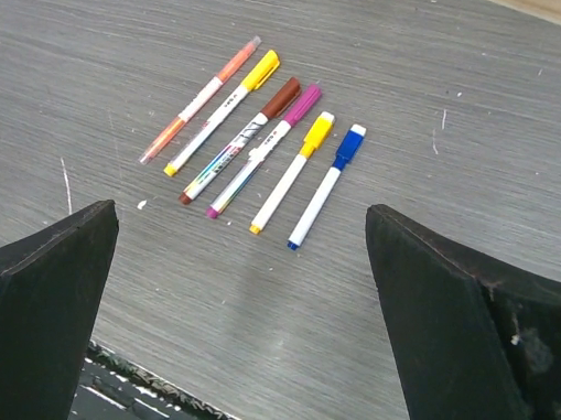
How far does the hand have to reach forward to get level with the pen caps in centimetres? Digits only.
16.0

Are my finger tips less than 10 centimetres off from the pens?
no

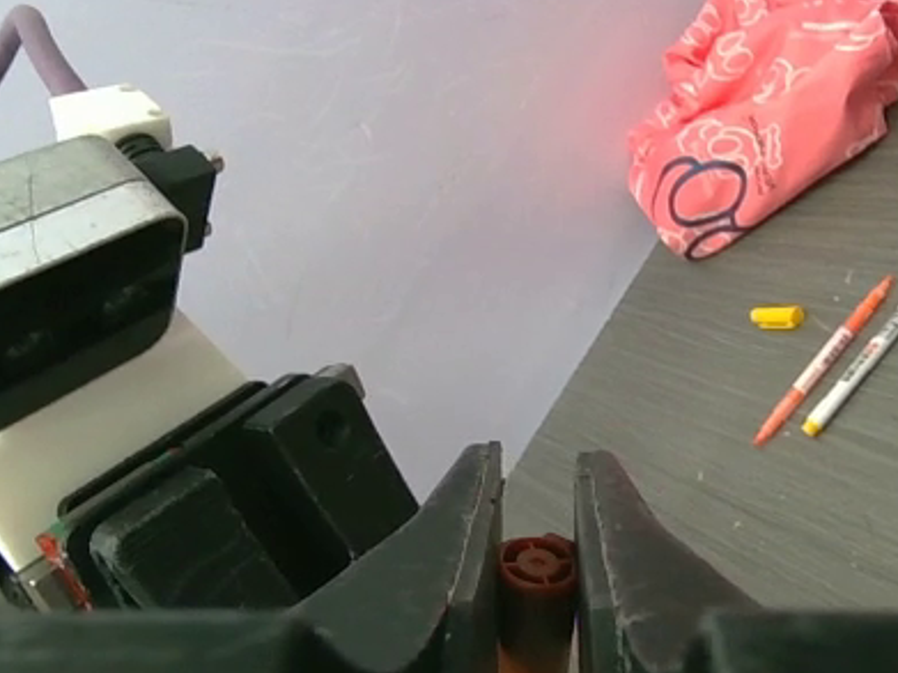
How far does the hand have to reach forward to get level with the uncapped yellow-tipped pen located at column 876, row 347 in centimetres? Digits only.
26.9

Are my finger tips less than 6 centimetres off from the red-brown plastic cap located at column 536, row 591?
yes

